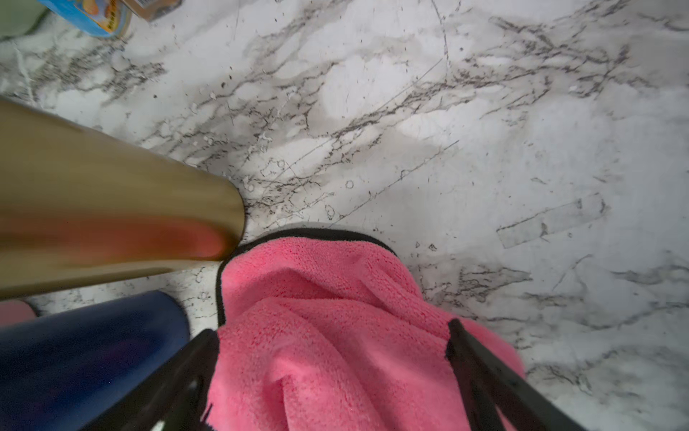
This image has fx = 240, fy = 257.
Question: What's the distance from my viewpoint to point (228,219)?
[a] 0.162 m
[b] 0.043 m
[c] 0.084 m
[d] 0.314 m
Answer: [a] 0.162 m

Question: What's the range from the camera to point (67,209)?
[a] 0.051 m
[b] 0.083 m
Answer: [b] 0.083 m

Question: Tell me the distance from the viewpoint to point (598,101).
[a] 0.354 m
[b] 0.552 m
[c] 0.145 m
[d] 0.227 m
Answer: [c] 0.145 m

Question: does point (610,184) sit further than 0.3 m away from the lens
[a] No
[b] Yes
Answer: [a] No

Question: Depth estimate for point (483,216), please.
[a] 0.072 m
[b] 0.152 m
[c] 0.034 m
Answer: [b] 0.152 m

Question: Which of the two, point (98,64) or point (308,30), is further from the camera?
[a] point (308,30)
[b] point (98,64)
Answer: [b] point (98,64)

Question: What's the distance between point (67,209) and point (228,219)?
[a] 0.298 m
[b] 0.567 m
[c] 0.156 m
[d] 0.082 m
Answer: [d] 0.082 m

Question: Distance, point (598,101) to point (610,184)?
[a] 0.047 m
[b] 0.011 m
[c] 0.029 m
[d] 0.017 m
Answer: [a] 0.047 m

